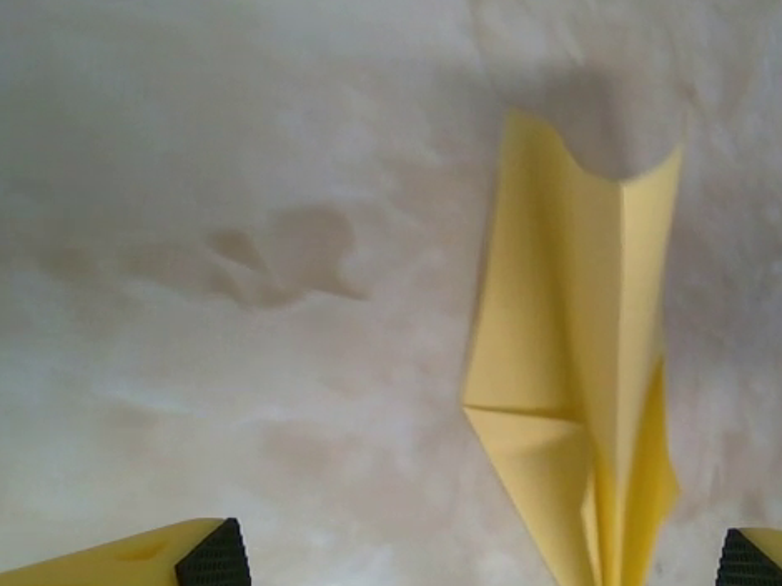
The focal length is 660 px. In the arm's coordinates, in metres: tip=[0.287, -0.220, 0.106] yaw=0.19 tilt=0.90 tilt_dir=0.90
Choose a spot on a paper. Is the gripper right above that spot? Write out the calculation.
Paper: at (564, 393)
Where the gripper would land: (224, 475)
Gap right in the image ~ 0.119 m
Gap up in the image ~ 0.018 m
Image right, in the arm's axes = (cos(yaw), sin(yaw)) = (cos(0.19), sin(0.19)) = (0.982, 0.189)
Image up, in the arm's axes = (-sin(yaw), cos(yaw)) = (-0.189, 0.982)
Move = gap right * image right + gap up * image up = 0.119 * (0.982, 0.189) + 0.018 * (-0.189, 0.982) = (0.113, 0.040) m
New position = tip + move = (0.287, -0.220) + (0.113, 0.040) = (0.400, -0.180) m
Distance to move = sqrt(0.113**2 + 0.040**2) = 0.120 m
Lined up (within 0.02 m)? 0.120 >= 0.02, so no
